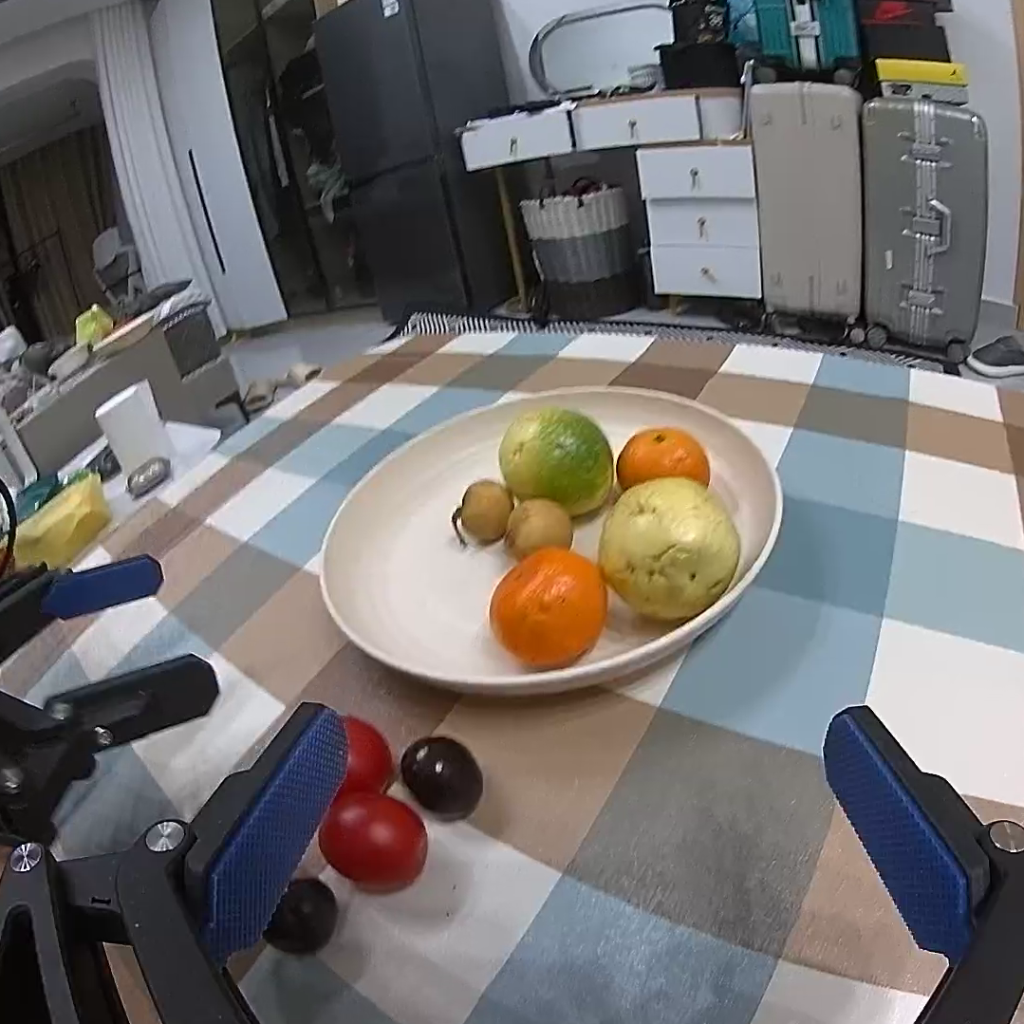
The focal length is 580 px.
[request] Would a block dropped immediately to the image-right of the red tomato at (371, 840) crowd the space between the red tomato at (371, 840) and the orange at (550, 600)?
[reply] Yes.
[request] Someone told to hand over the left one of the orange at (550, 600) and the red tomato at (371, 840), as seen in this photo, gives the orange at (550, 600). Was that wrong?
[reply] Yes.
